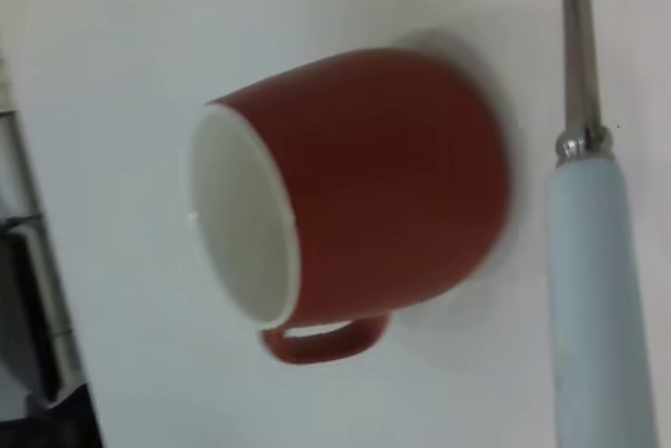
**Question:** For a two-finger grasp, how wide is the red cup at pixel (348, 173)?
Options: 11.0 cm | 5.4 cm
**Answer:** 11.0 cm

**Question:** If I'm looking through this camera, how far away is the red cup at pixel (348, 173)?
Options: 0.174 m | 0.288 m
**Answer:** 0.288 m

